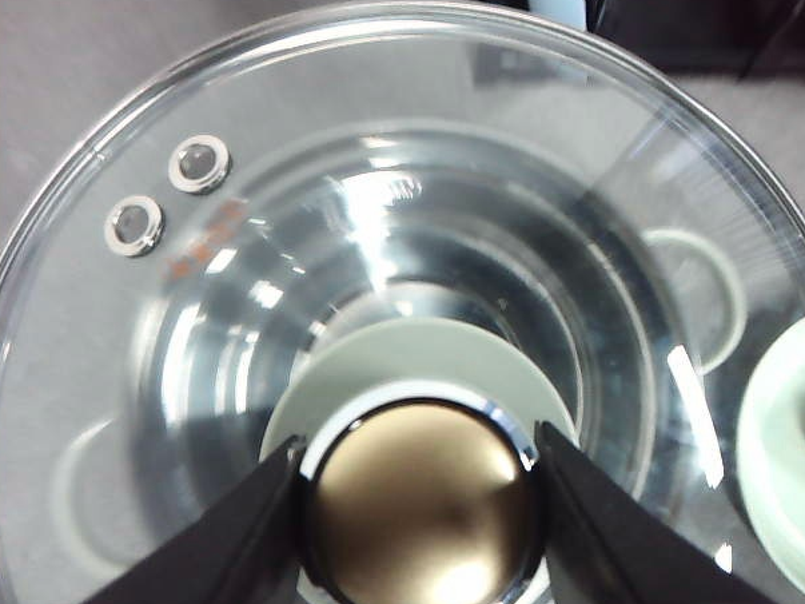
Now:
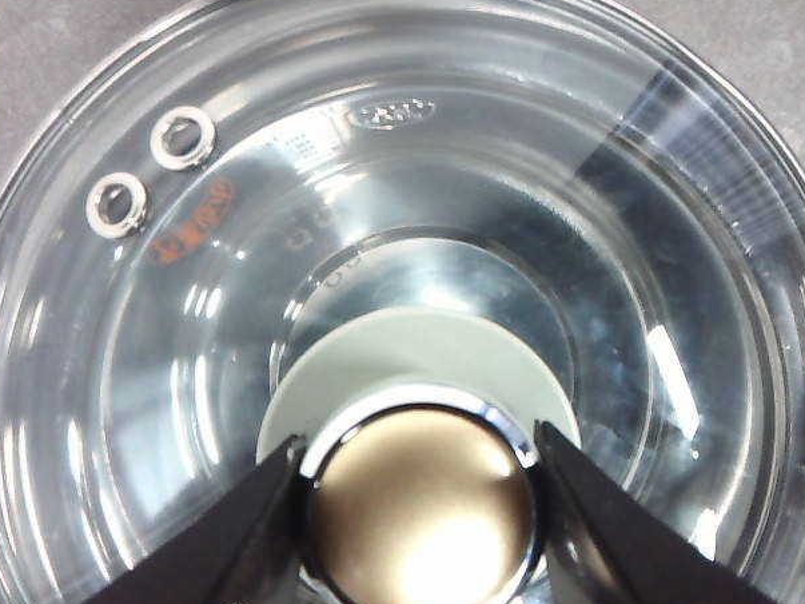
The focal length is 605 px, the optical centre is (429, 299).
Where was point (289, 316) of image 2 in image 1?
[313, 331]
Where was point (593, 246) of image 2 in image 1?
[531, 281]
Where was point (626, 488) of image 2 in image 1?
hidden
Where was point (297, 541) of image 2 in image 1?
on the gripper
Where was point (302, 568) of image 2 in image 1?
on the gripper
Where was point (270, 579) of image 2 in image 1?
on the gripper
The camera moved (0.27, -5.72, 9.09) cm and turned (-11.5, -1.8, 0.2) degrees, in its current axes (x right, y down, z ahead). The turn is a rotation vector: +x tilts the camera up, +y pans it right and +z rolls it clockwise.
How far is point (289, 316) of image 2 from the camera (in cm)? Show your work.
Same point in image 1: (313, 331)
Lens distortion: small
Corrected for the turn = (313, 331) rotated by (11.5, 1.8, -0.2) degrees = (332, 209)
Parallax in y = 209 - 316 = -107 px
Pixels from centre = 209 - 299 = -90 px
Depth = (focal length * move down - pixels from centre * move ahead) / parallax = (605 * (-5.72) - (-90) * 9.09) / (-107) = (-3460.6 - (-818.1)) / (-107) = -2642.5 / (-107) = 24.7 cm
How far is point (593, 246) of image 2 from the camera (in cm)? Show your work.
Same point in image 1: (531, 281)
Lens distortion: small
Corrected for the turn = (531, 281) rotated by (11.5, 1.8, -0.2) degrees = (553, 156)
Parallax in y = 156 - 246 = -90 px
Pixels from centre = 156 - 299 = -143 px
Depth = (focal length * move down - pixels from centre * move ahead) / parallax = (605 * (-5.72) - (-143) * 9.09) / (-90) = (-3460.6 - (-1299.87)) / (-90) = -2160.73 / (-90) = 24.0 cm
